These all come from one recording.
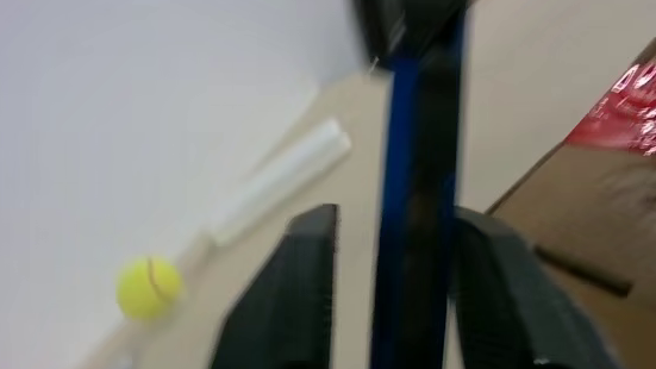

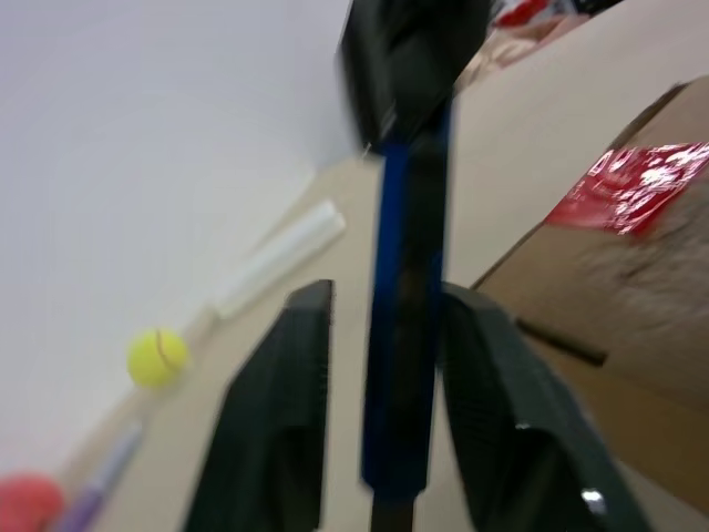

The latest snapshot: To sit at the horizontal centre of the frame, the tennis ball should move right.
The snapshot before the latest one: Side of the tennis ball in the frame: left.
